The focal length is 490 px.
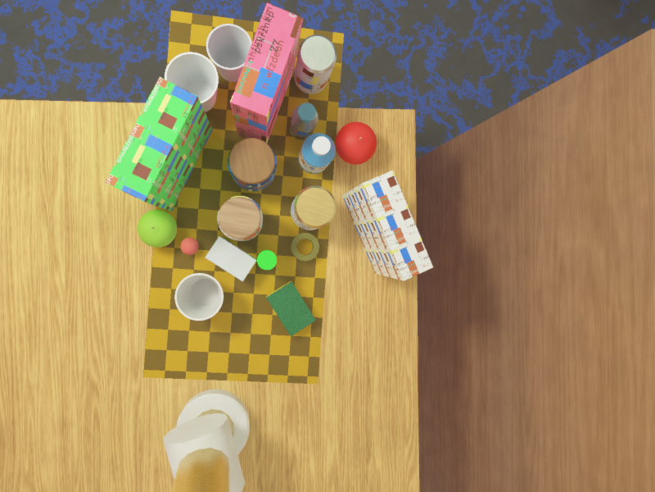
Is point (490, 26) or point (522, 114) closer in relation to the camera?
point (522, 114)

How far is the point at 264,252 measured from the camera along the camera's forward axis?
2.803ft

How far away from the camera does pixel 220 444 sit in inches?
29.01

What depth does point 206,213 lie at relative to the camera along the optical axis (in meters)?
0.923

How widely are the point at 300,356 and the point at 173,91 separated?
528 millimetres

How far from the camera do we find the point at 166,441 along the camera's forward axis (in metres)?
0.738

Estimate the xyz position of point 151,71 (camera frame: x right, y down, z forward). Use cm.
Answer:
(-56.5, -55.7, 156.2)

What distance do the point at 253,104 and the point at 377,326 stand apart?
19.41 inches

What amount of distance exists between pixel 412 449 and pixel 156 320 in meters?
0.563

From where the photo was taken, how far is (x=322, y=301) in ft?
3.128

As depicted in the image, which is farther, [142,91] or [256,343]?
[142,91]

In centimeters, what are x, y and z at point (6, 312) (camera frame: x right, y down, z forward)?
(-57.7, 12.0, 87.8)

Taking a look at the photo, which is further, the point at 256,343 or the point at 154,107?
the point at 256,343

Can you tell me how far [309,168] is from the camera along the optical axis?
0.897 meters

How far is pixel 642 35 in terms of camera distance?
0.656 metres

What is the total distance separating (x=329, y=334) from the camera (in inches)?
37.64

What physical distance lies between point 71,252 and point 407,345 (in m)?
0.661
